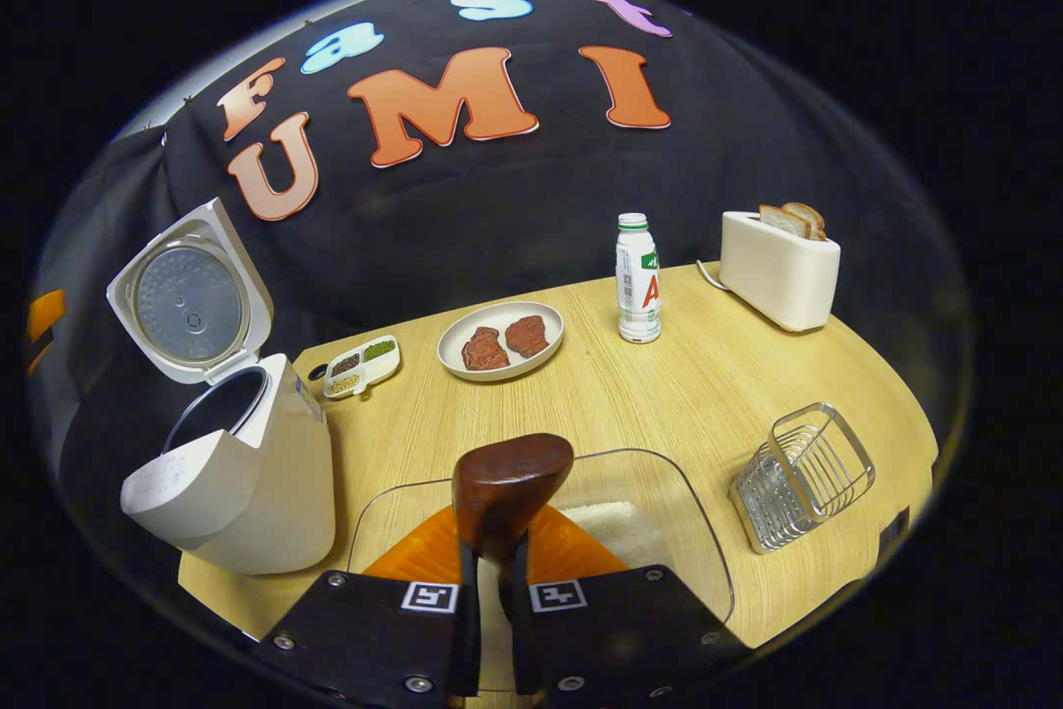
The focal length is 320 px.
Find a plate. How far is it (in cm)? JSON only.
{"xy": [494, 316], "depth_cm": 58.3}
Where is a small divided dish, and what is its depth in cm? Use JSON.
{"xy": [353, 370], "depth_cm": 57.4}
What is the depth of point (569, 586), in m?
0.06
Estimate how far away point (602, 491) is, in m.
0.25
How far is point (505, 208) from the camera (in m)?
0.61
